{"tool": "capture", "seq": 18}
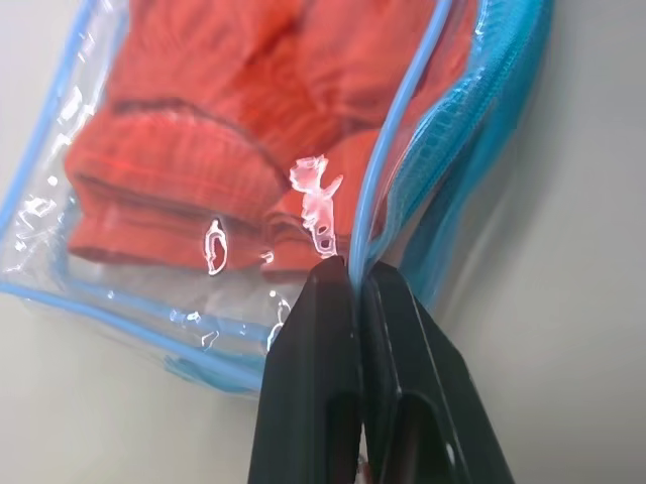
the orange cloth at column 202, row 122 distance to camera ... 144 millimeters.
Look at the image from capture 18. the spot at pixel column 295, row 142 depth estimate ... 130 millimeters.
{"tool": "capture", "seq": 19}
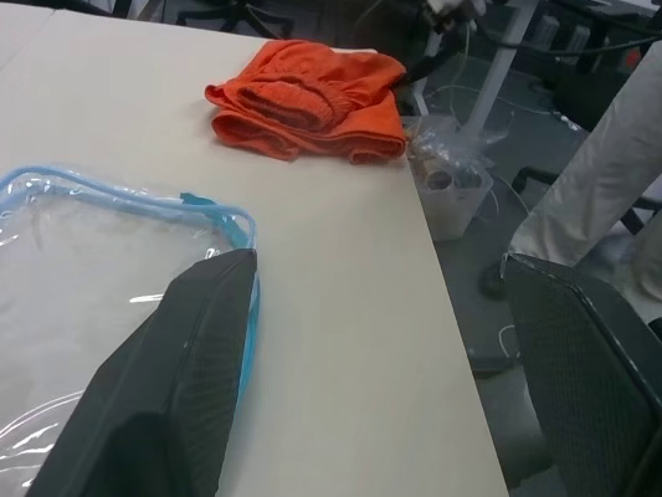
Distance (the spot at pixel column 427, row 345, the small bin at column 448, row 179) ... 968 millimeters.
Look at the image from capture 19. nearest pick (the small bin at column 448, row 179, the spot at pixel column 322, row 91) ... The spot at pixel column 322, row 91.
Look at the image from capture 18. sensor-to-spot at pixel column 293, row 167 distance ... 129 millimeters.
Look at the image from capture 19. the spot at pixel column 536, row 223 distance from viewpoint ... 1100 millimeters.
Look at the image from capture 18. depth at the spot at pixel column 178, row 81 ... 150 millimeters.
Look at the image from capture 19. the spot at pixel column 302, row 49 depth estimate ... 568 millimeters.
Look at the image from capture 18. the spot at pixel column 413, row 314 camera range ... 70 millimeters.
